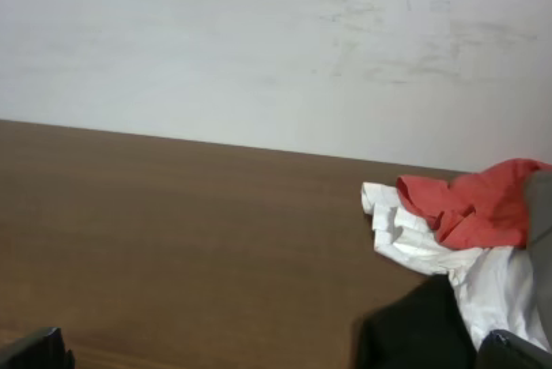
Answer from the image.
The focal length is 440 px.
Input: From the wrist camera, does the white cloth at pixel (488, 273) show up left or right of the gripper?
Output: right
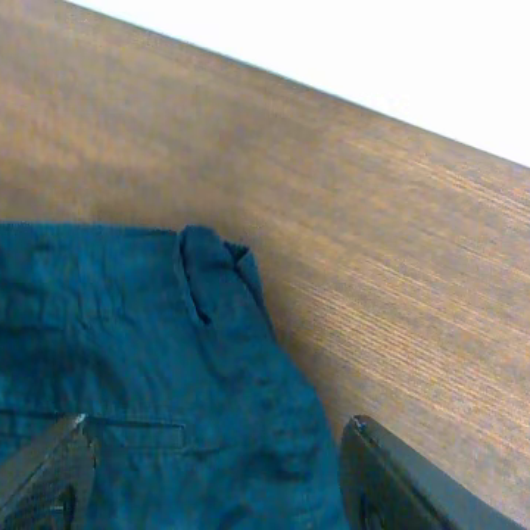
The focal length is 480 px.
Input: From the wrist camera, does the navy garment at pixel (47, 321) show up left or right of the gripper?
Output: left
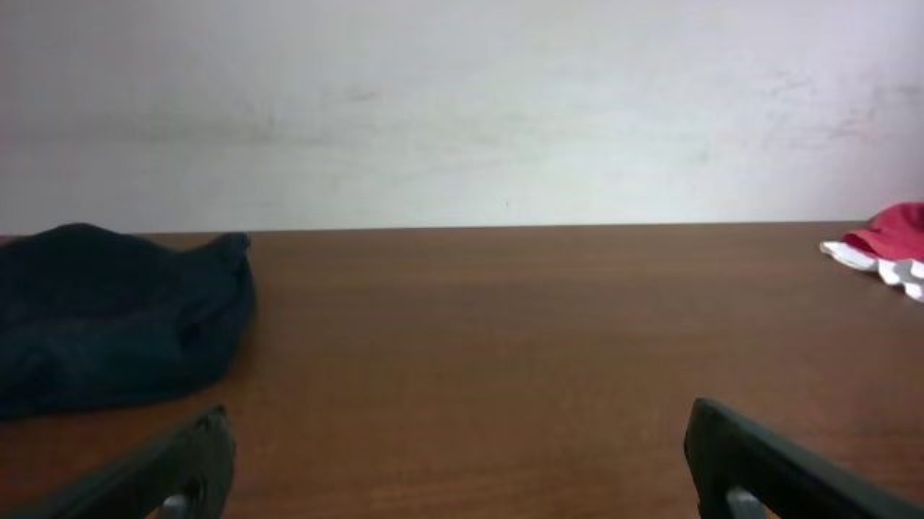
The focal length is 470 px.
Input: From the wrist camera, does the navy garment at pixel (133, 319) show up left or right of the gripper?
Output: left
